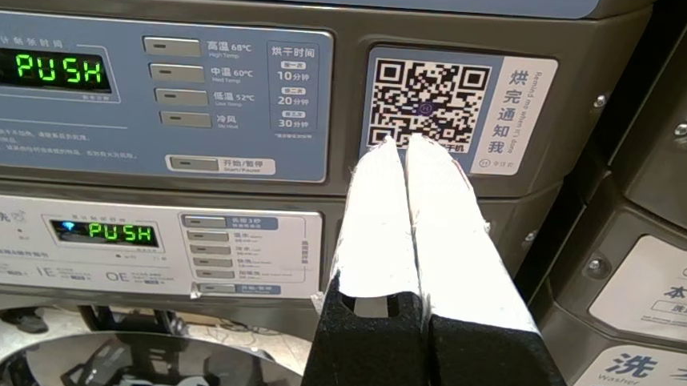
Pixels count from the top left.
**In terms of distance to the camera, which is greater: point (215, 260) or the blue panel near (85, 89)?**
point (215, 260)

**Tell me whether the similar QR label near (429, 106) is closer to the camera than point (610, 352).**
Yes

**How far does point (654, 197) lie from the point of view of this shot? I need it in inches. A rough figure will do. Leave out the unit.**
13

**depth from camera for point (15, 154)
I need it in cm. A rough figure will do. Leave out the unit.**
31

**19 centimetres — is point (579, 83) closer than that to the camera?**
No

